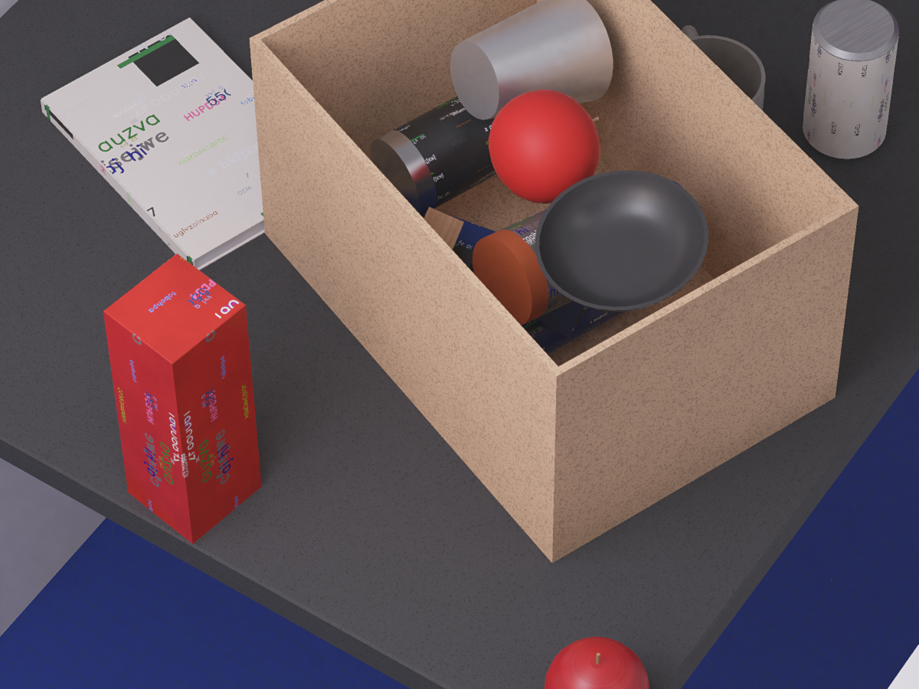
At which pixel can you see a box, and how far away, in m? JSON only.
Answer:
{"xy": [184, 396], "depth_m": 2.461}

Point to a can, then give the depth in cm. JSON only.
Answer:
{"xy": [850, 78], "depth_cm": 273.6}

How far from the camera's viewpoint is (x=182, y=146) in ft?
9.211

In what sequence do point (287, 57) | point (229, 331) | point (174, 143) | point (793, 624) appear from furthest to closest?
point (793, 624)
point (174, 143)
point (287, 57)
point (229, 331)

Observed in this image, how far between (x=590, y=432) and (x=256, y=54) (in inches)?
14.96

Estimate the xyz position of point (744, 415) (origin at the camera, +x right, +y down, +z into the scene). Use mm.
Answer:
(207, 51, 2603)

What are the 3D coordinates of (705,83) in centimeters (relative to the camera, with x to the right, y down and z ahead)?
(17.8, -18.9, 259.4)

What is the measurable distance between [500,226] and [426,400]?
193 mm

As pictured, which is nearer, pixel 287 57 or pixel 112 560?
pixel 287 57

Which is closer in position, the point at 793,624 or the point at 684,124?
the point at 684,124

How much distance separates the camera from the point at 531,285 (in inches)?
99.84

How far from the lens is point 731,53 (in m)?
2.785

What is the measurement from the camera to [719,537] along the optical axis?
2592mm

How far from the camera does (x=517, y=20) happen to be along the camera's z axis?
2645 millimetres

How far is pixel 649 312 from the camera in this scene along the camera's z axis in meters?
2.717

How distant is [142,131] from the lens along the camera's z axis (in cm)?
281.8

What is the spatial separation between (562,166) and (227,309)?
0.277 m

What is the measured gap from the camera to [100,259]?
108.54 inches

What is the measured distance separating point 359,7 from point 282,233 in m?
0.199
